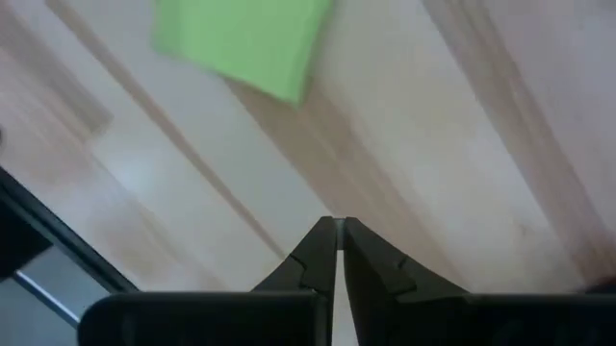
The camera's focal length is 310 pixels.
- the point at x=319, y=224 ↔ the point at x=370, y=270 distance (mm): 30
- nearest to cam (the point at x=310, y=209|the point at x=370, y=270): point at x=370, y=270
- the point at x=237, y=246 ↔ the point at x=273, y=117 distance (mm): 83
